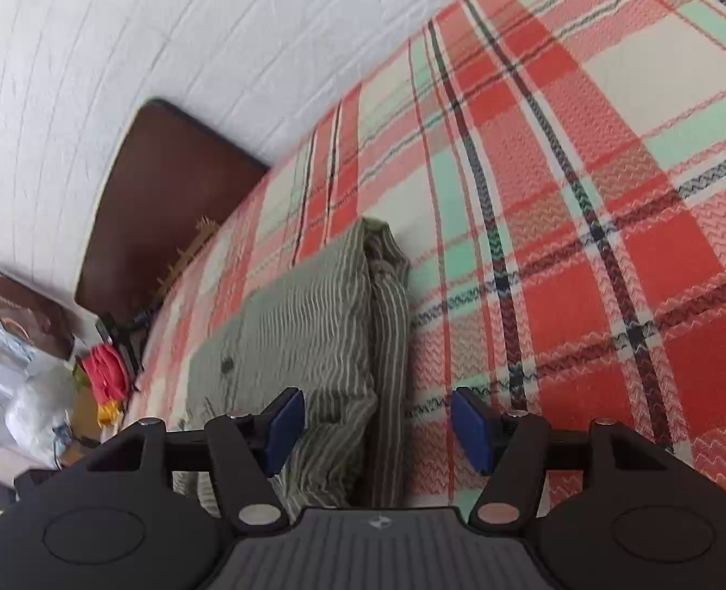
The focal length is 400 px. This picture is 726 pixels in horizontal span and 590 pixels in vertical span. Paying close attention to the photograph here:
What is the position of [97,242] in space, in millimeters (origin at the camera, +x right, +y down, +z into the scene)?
(-605, -118, 780)

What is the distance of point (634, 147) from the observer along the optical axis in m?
0.142

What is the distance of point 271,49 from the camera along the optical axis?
0.460 metres

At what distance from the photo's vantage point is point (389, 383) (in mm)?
180

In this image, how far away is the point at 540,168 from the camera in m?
0.184

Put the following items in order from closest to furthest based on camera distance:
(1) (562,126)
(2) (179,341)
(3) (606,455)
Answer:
(3) (606,455), (1) (562,126), (2) (179,341)

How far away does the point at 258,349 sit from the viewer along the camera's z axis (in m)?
0.214

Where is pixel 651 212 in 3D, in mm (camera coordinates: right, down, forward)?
(112, -32, 127)

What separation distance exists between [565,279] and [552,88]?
0.127 metres

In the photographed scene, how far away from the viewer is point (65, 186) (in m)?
0.649

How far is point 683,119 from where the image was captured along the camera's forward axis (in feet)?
0.405

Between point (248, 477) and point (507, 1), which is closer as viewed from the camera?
point (248, 477)

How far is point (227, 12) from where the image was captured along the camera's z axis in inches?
16.11

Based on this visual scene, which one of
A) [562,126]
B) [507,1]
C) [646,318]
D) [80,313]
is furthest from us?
[80,313]

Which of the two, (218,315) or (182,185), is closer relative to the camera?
(218,315)

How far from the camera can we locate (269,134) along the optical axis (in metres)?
0.577

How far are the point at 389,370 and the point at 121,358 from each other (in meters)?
0.914

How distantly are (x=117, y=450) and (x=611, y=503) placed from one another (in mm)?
95

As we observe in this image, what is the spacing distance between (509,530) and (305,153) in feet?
1.587

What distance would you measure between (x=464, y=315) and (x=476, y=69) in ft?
0.638

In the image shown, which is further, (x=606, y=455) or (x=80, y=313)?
(x=80, y=313)

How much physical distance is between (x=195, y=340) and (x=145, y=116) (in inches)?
13.93

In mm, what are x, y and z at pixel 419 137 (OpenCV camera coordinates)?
(40, -116, 282)
